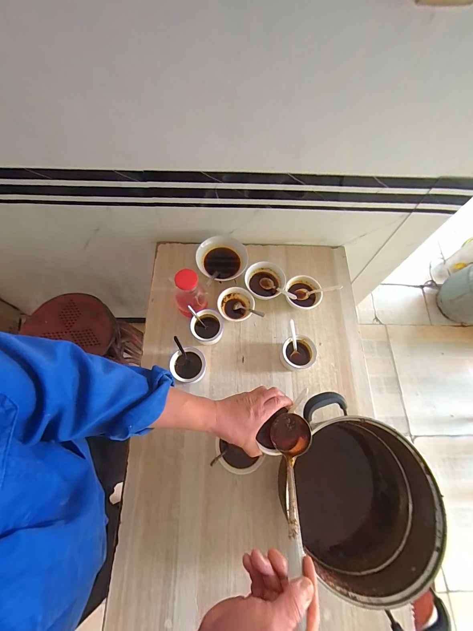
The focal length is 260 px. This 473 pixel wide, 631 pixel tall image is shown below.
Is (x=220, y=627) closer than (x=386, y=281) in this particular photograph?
Yes

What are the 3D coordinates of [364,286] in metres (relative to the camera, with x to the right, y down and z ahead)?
(0.507, -0.113, 1.038)

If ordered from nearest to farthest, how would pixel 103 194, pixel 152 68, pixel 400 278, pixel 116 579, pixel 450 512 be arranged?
pixel 152 68 < pixel 116 579 < pixel 103 194 < pixel 450 512 < pixel 400 278

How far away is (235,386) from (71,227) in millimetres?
663

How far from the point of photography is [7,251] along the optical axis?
91.4cm

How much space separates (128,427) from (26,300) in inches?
46.85

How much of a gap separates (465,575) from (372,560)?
1.115 metres

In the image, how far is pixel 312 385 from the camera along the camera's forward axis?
0.677 meters

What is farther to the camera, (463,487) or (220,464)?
(463,487)

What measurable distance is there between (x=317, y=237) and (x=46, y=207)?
755 mm

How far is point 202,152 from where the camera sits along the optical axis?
1.769 ft

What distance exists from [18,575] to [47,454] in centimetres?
12.5

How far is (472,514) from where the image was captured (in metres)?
1.195

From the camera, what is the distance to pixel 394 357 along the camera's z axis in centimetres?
145.9

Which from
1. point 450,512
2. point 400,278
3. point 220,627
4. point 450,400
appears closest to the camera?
point 220,627

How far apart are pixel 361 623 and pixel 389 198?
35.33 inches

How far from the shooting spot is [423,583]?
0.416 metres

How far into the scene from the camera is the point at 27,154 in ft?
1.755

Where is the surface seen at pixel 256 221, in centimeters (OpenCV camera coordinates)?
(5.7, -26.5, 74.1)

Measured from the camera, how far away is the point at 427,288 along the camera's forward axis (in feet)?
5.248

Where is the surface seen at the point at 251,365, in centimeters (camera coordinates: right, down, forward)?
(3.9, 13.1, 69.8)

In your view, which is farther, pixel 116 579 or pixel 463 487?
pixel 463 487

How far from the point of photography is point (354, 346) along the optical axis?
2.350ft
